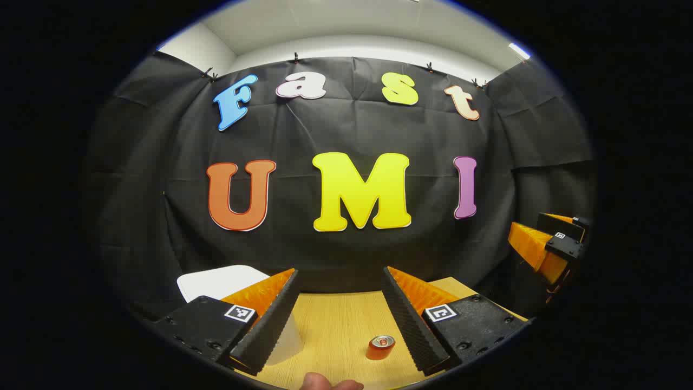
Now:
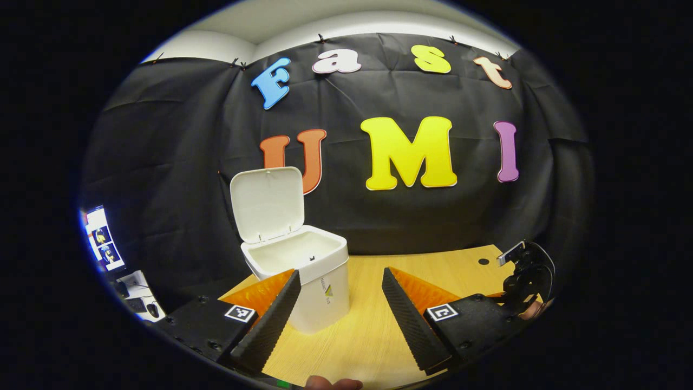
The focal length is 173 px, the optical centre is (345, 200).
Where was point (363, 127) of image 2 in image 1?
[315, 162]
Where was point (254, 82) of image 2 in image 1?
[217, 98]
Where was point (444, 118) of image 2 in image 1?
[402, 155]
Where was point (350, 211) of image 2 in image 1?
[295, 251]
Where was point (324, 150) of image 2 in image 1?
[272, 185]
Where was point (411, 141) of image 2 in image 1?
[365, 179]
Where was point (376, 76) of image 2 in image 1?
[338, 105]
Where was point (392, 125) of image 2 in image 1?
[346, 161]
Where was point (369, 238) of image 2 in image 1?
[317, 277]
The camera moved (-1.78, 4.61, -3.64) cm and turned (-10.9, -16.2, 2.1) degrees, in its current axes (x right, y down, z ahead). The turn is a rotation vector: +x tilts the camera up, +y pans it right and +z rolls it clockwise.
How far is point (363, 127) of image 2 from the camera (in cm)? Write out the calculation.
In image 1: (315, 162)
Lens distortion: too large to triangulate
Estimated depth ≈ 58.7 cm
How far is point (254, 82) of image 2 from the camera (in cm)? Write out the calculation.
In image 1: (217, 98)
Lens distortion: too large to triangulate
Estimated depth ≈ 63.7 cm
